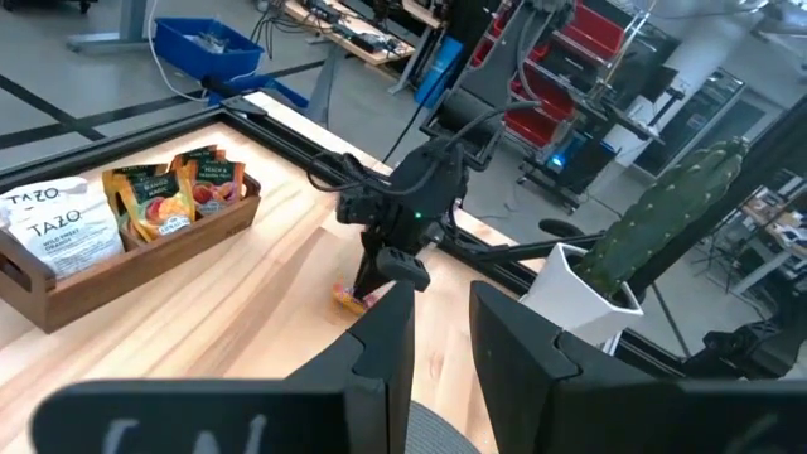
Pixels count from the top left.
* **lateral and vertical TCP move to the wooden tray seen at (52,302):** 285 millimetres left / 103 millimetres down
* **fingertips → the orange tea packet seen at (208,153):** 446 millimetres
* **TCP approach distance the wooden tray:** 177 millimetres
